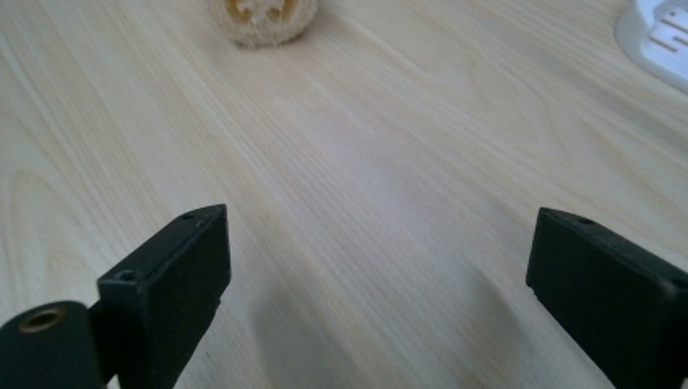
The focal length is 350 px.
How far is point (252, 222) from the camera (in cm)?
12.3
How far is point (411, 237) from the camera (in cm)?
12.0
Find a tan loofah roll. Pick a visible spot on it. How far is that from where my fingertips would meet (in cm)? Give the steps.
Where the fingertips would meet: pixel (371, 214), depth ~ 11.2 cm
Tan loofah roll: pixel (262, 21), depth ~ 16.0 cm
Ahead = object depth - fingertip depth = 16.0 - 11.2 = 4.8 cm
Right of the fingertips ~ -4.6 cm
Down from the fingertips ~ -8.5 cm
Distance = sqrt(ahead**2 + right**2 + down**2) = sqrt(4.8**2 + (-4.6)**2 + (-8.5)**2) = 10.8 cm
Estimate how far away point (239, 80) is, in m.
0.159
